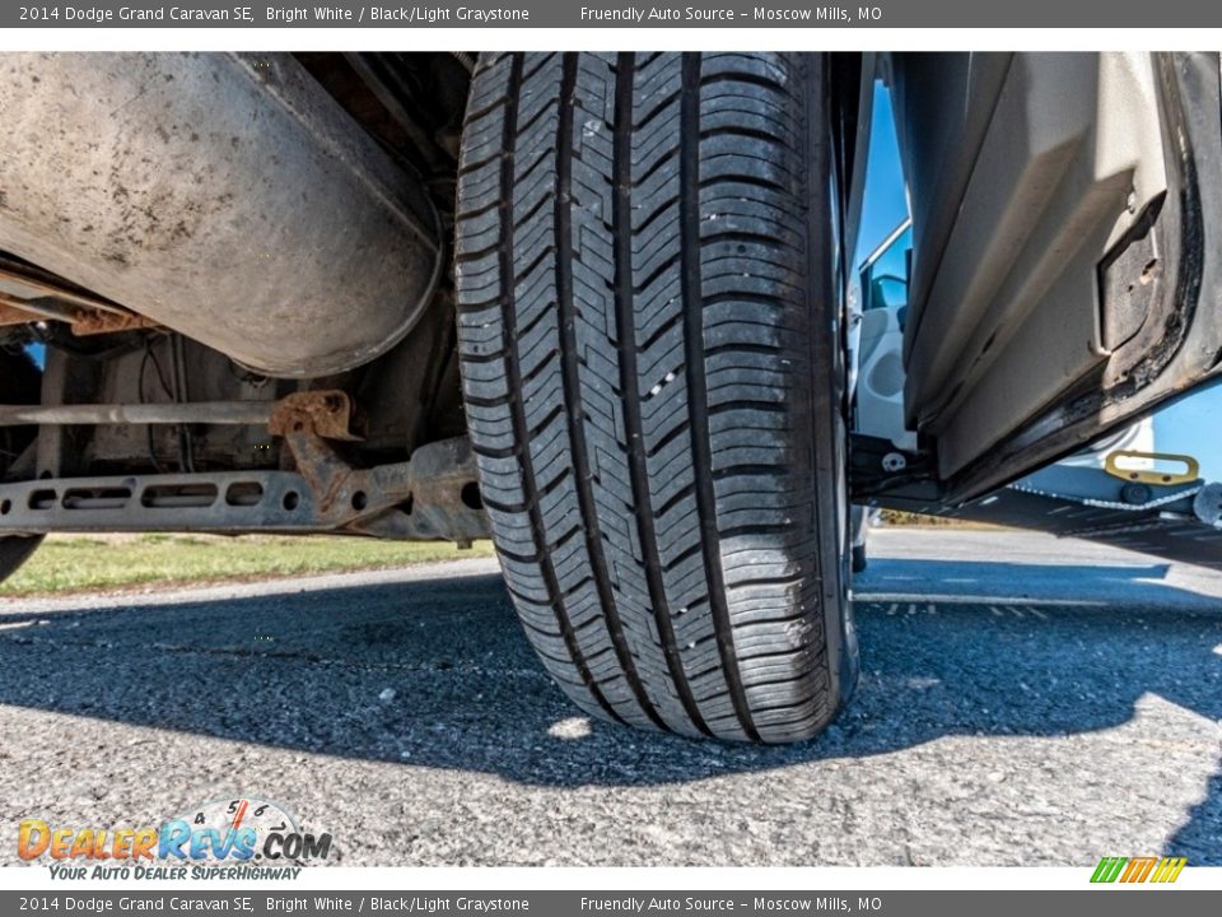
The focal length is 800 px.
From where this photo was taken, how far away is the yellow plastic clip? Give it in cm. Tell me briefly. Roughly 83.9 centimeters from the viewpoint.
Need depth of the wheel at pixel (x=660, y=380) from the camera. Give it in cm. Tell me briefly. Depth: 46.3 centimeters.
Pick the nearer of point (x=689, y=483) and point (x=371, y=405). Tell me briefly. Point (x=689, y=483) is nearer the lens.
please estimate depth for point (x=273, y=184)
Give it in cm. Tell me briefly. 48.9 centimeters, roughly.
